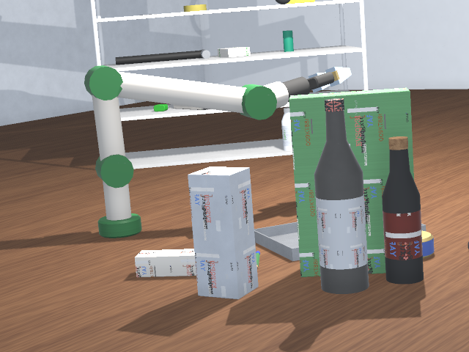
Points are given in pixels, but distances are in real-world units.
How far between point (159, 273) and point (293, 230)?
0.348 meters

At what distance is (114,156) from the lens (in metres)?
1.945

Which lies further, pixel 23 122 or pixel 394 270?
pixel 23 122

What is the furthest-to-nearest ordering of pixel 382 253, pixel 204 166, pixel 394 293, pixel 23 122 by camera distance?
1. pixel 23 122
2. pixel 204 166
3. pixel 382 253
4. pixel 394 293

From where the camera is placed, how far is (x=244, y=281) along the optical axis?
1498mm

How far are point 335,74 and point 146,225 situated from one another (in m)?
0.527

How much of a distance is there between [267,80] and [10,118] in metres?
1.499

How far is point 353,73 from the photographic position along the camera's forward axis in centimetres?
491.6

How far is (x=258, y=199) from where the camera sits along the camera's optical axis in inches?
89.10

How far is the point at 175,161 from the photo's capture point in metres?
2.882

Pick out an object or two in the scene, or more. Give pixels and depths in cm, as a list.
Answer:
- box (223, 232): 147.2 cm

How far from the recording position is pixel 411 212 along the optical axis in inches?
58.15

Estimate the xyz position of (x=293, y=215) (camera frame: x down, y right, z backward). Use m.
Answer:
(0.087, 0.129, -2.050)

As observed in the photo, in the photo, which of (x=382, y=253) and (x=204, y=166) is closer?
(x=382, y=253)

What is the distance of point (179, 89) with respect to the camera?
6.323 feet

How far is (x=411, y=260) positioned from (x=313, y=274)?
6.86 inches

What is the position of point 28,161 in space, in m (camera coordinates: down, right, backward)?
(-0.049, -0.703, -3.204)

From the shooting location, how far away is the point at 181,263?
1.637 meters
